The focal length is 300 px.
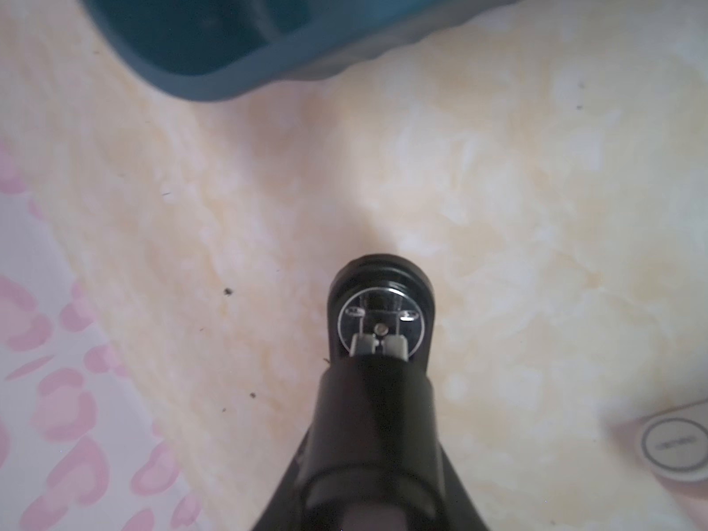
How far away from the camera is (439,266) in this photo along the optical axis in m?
0.136

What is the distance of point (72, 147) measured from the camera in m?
0.245

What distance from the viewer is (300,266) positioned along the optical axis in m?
0.177

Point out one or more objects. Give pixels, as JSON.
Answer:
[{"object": "black stapler", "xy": [379, 281]}]

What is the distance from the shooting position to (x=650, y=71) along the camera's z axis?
8.4 centimetres

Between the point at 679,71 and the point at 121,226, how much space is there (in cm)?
33.3

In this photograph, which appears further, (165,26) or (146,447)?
(146,447)

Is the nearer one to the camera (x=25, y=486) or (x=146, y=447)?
(x=25, y=486)

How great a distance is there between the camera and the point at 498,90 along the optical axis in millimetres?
103

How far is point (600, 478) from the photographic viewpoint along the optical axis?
0.135m

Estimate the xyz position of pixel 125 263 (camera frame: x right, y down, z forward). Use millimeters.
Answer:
(-201, -1, 272)

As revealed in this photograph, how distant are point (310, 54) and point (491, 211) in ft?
0.286

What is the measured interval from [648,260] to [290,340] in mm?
187

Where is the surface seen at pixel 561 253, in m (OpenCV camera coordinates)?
(0.080, -0.004, 0.111)

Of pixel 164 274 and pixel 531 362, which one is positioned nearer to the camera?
pixel 531 362

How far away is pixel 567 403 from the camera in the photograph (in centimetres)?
13.0

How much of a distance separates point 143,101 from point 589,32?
0.227m

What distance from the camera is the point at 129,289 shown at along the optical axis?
286mm
